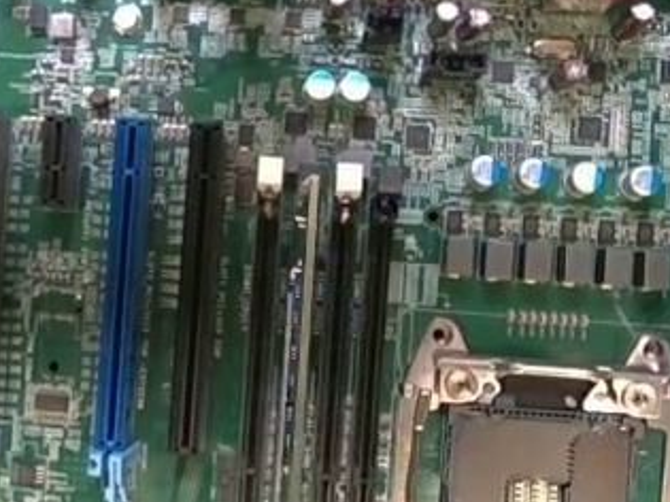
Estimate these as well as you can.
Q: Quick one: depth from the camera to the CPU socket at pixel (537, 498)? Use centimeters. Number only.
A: 23.6
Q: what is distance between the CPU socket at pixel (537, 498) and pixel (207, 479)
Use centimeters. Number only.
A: 9.0
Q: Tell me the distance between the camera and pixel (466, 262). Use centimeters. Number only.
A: 23.4
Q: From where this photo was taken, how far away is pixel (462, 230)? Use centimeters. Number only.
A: 23.8
